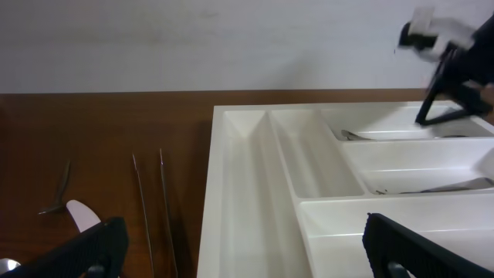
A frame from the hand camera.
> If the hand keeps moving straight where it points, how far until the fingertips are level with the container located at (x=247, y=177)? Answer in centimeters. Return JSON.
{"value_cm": 22.5}
